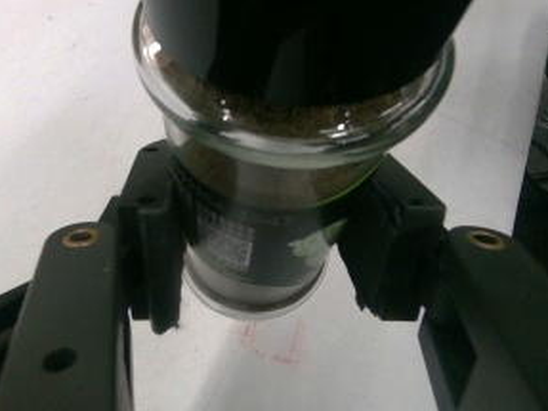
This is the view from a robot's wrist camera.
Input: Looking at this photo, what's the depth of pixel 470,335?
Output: 0.069 metres
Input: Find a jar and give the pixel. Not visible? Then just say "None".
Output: 277,220
